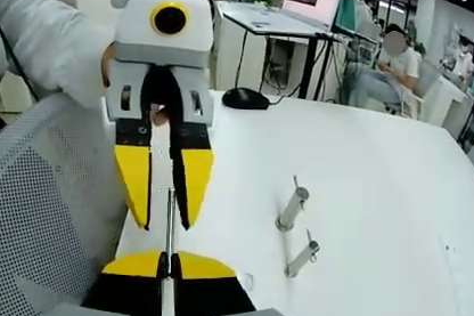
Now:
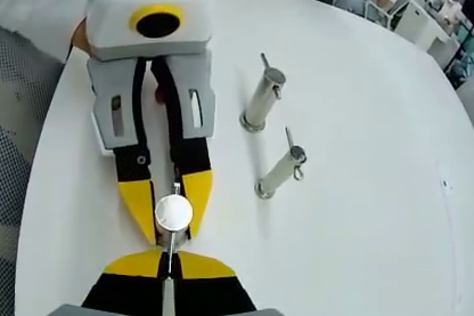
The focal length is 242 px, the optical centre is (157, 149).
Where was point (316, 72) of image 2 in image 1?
[334, 177]
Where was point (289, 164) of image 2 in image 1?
[308, 252]
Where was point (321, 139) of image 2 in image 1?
[335, 233]
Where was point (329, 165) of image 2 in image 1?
[340, 252]
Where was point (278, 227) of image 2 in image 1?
[299, 297]
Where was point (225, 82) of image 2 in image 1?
[264, 193]
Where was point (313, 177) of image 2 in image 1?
[327, 261]
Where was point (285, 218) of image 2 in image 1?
[304, 291]
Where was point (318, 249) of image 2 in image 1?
[329, 311]
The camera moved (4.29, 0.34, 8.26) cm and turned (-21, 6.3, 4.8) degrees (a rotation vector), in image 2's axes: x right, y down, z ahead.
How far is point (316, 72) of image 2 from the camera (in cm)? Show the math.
Match in image 1: (334, 177)
Lens distortion: too large to triangulate
Depth: about 26.7 cm
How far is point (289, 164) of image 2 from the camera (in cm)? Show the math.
Match in image 1: (308, 252)
Lens distortion: too large to triangulate
Depth: about 13.8 cm
